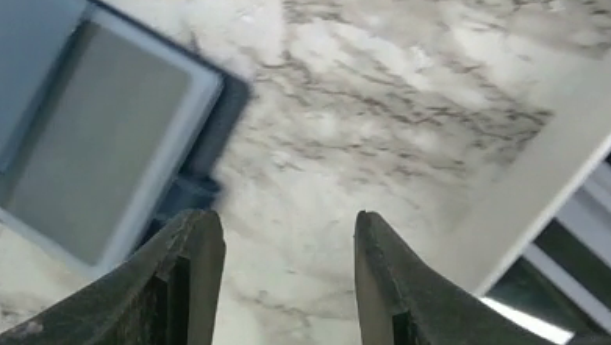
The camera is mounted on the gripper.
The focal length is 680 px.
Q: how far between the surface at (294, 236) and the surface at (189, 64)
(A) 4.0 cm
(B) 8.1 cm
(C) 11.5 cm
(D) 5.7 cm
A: B
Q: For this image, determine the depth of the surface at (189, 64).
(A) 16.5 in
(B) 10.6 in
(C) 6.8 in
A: B
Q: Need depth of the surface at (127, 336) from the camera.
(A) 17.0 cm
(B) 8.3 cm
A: B
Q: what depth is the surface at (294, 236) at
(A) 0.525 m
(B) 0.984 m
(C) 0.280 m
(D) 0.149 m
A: C
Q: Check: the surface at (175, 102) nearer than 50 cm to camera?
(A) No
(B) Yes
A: B
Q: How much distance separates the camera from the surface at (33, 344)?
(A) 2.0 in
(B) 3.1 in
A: B
